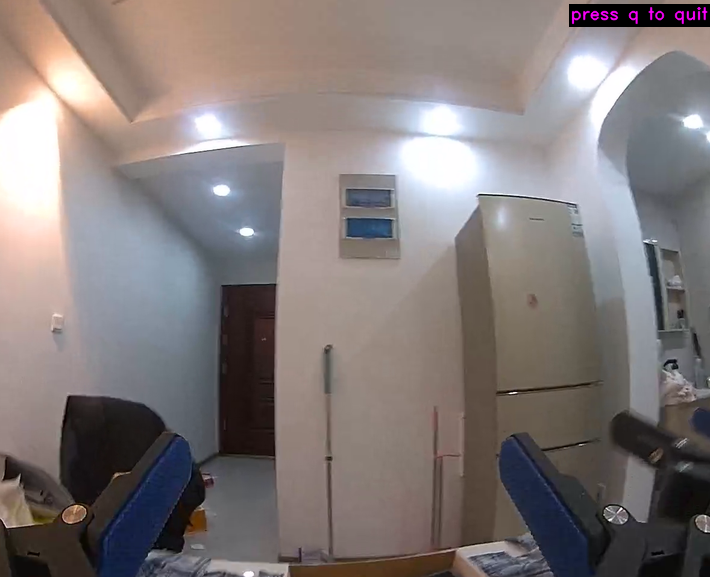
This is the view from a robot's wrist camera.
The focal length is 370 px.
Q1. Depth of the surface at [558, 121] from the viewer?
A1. ~1.84 meters

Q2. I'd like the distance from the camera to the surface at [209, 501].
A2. ~2.37 meters

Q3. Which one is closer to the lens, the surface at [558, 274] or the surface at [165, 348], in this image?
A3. the surface at [558, 274]

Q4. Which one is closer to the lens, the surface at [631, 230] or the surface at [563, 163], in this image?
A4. the surface at [631, 230]

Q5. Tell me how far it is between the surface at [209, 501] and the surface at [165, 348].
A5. ~1.38 meters

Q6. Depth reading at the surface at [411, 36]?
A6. ~1.59 meters

